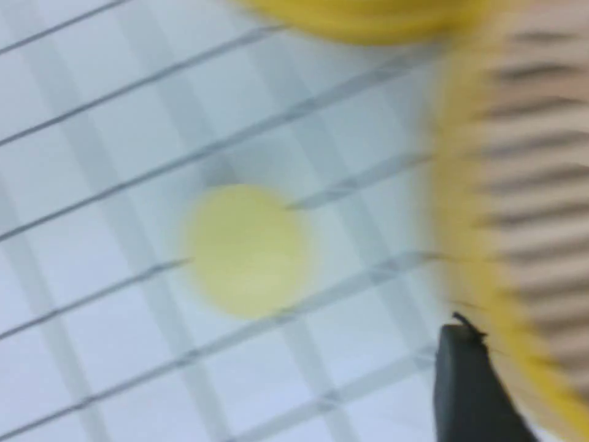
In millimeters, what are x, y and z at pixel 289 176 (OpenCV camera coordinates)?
(-2, -19, 241)

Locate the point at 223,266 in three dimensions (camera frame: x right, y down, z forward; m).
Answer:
(-0.029, 0.019, 0.231)

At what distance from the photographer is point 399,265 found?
23.5 centimetres

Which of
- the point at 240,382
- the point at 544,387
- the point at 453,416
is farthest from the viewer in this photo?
the point at 240,382

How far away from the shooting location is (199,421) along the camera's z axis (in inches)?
9.01

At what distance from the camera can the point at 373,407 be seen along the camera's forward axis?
22.8 centimetres

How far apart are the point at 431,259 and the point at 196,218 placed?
10.2cm

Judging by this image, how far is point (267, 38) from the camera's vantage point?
0.249 m

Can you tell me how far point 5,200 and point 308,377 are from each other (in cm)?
14.8

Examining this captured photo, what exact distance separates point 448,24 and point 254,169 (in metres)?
0.103

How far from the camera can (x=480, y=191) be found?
20.8 centimetres

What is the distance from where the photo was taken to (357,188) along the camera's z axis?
0.786ft

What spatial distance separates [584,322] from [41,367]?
21.4cm

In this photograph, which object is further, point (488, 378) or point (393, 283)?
point (393, 283)

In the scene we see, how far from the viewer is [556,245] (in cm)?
20.3

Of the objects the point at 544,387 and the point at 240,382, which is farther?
the point at 240,382

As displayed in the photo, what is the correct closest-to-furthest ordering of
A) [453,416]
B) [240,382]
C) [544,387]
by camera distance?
[453,416] → [544,387] → [240,382]

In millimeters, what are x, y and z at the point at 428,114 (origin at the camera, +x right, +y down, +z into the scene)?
(59, -47, 243)

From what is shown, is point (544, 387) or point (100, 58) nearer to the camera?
point (544, 387)

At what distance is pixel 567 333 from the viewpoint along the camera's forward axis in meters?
0.198

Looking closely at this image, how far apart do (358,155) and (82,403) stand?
0.154 meters

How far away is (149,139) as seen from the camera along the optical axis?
9.64 inches
